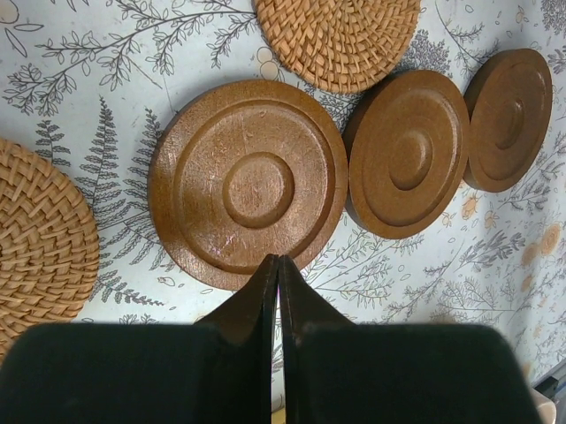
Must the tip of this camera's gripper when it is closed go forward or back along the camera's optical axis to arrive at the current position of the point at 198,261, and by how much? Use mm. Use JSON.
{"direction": "forward", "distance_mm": 20}

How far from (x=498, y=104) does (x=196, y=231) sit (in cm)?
23.8

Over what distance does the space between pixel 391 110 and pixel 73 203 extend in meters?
0.172

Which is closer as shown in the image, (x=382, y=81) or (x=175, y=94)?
(x=175, y=94)

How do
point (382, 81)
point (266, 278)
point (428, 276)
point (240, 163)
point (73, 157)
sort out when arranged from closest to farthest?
1. point (266, 278)
2. point (73, 157)
3. point (240, 163)
4. point (382, 81)
5. point (428, 276)

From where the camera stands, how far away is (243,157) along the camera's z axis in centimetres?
16.8

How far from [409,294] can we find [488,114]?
0.151m

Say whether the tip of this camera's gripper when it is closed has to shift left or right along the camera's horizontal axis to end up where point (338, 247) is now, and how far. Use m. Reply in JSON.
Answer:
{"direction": "right", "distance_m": 0.039}

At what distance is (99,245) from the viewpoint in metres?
0.155

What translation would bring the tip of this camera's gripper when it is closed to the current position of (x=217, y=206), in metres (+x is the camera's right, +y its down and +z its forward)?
(-0.029, -0.024, 0.020)

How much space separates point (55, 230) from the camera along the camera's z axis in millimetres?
138

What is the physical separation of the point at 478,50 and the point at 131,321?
0.282 meters

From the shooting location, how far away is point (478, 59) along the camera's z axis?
0.798 ft

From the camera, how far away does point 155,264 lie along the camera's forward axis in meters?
0.170

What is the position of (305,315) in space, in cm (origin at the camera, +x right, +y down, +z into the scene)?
(0.5, 2.3, 8.1)

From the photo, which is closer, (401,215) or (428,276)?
(401,215)

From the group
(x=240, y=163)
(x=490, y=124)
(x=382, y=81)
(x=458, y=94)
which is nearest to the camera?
(x=240, y=163)

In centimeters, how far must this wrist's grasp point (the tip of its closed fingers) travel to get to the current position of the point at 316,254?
6.0

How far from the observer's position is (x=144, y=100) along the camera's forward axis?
0.148 m

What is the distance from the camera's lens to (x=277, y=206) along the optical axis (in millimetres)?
186

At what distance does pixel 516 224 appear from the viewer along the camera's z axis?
336mm

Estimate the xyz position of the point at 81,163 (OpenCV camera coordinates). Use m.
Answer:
(-0.085, -0.022, 0.143)

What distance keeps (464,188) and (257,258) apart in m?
0.190

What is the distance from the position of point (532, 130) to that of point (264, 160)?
0.245 meters

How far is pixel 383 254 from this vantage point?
25.1 cm

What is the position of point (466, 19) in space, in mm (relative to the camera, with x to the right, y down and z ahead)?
(121, -131, 226)

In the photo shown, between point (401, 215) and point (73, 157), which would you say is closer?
point (73, 157)
